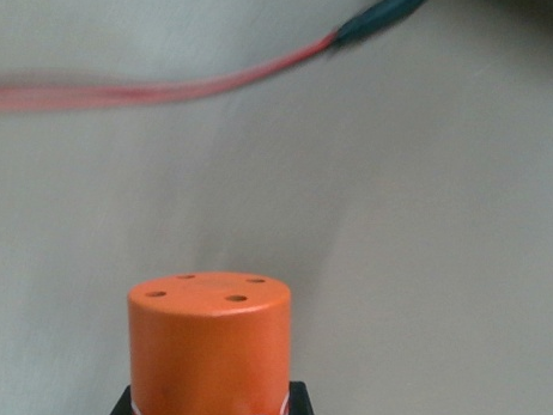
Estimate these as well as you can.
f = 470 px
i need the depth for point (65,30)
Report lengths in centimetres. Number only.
19.4
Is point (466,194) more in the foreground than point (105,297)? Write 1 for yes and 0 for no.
0
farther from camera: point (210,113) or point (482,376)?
point (482,376)
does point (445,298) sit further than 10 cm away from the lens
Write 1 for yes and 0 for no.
1
